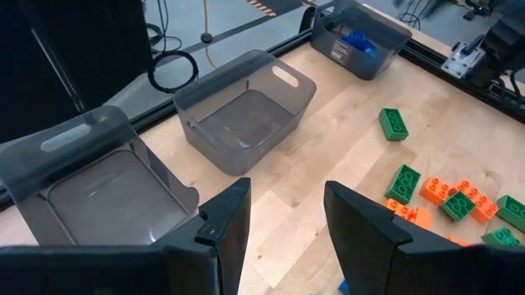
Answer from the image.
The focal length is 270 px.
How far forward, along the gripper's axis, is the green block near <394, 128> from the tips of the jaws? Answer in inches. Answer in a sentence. The forward distance from the fingertips along the tool axis to the green block near <394, 128> is 14.7 inches.
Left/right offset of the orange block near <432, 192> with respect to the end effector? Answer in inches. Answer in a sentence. With respect to the gripper tips, the lateral displacement of the orange block near <432, 192> is 10.0 inches right.
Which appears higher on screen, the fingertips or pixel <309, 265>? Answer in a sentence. In the photo, the fingertips appear higher than pixel <309, 265>.
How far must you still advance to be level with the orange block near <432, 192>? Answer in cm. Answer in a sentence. Looking down the gripper's axis, the fingertips are behind the orange block near <432, 192> by 27.3 centimetres.
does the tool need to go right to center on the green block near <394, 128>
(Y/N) Y
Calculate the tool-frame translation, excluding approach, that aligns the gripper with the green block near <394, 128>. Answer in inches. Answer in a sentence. The alignment correction needed for the green block near <394, 128> in gripper coordinates is 8.9 inches right and 2.8 inches down.
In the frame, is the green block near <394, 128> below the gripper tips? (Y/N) N.
